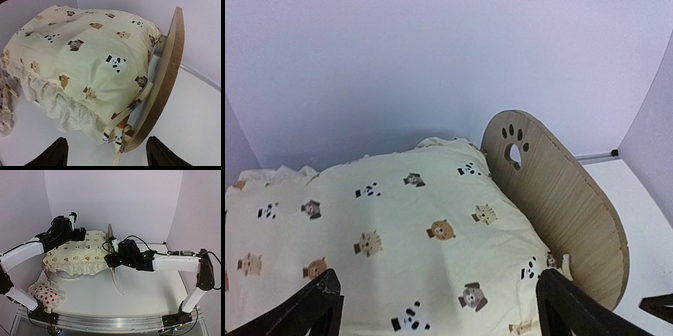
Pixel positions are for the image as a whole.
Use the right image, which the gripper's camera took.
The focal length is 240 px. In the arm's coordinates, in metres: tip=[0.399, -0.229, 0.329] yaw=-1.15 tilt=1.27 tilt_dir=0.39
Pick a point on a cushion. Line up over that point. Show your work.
Cushion: pixel (385, 224)
Where the gripper would land: (429, 326)
Gap right in the picture ≈ -0.051 m
Gap up in the picture ≈ 0.111 m
Picture right, in the arm's axes = (cos(yaw), sin(yaw)) = (cos(-1.15), sin(-1.15)) = (0.408, -0.913)
Picture up, in the arm's axes = (-sin(yaw), cos(yaw)) = (0.913, 0.408)
Move = gap right × picture right + gap up × picture up = -0.051 × (0.408, -0.913) + 0.111 × (0.913, 0.408) = (0.081, 0.092) m
New position = tip + move = (0.399, -0.229) + (0.081, 0.092) = (0.480, -0.137) m
Length of the move = √(0.081² + 0.092²) = 0.123 m
Lined up already (within 0.02 m)? 0.123 ≥ 0.02, so no
